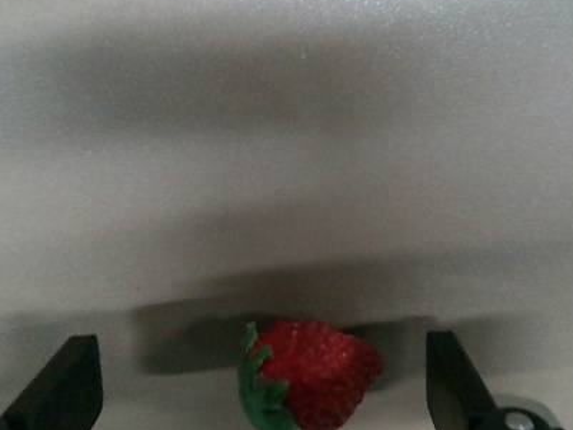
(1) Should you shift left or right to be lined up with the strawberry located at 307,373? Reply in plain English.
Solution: Compared with the jaws, the strawberry located at 307,373 is off to the right.
